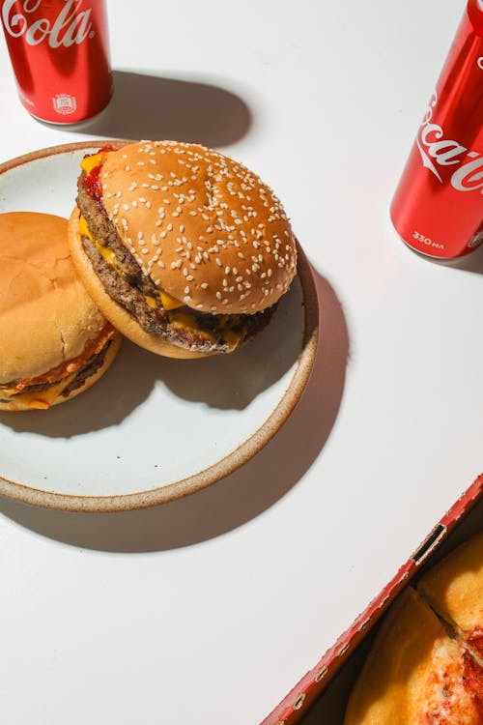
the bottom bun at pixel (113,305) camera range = 531 mm
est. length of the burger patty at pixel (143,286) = 106 mm
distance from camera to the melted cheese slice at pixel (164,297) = 527 mm
